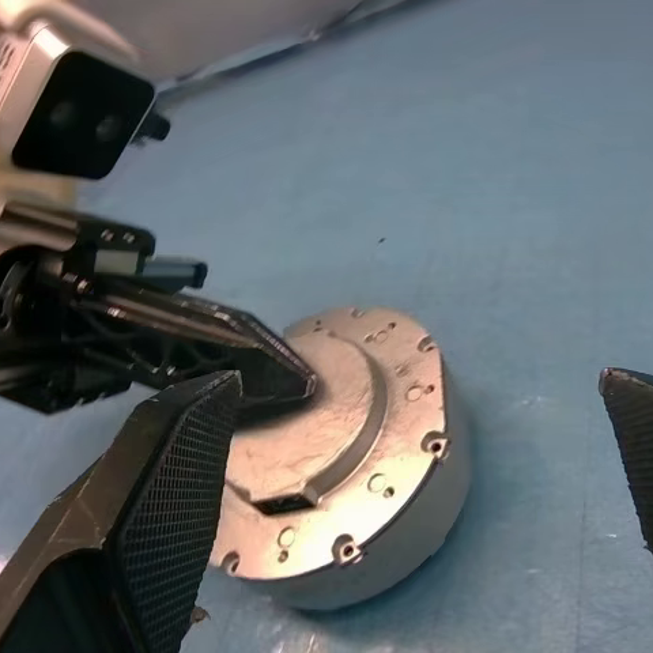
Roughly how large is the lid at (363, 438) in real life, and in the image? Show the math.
Actual size ≈ 9.0 cm
Edge pixels: (284, 601), (420, 324)
Size in pixels = √((420 − 284)² + (601 − 324)²) = 309 px
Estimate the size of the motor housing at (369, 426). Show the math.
Actual size ≈ 9.0 cm
Edge pixels: (285, 603), (418, 324)
Size in pixels = √((418 − 285)² + (603 − 324)²) = 309 px
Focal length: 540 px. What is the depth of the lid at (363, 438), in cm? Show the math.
Depth = focal length × actual size / size in pixels = 540 × 9.0 / 309 = 15.7 cm
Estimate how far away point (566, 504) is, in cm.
16.8
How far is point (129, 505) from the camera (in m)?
0.061
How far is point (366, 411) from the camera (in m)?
0.146
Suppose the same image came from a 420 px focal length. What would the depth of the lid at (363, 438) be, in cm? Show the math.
Depth = focal length × actual size / size in pixels = 420 × 9.0 / 309 = 12.2 cm
